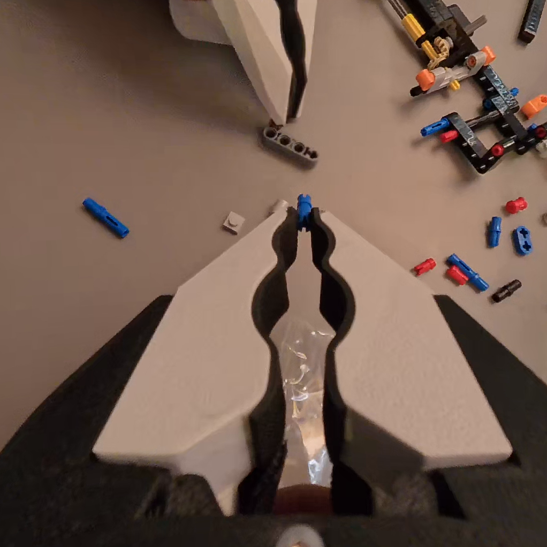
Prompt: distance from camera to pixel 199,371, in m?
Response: Around 0.078 m

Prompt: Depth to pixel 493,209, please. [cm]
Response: Around 22.5 cm

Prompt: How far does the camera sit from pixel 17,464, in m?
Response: Around 0.066 m

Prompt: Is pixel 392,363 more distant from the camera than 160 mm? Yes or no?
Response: No

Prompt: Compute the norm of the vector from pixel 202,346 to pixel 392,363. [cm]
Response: Around 3.5 cm

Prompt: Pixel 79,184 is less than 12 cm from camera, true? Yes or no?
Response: No

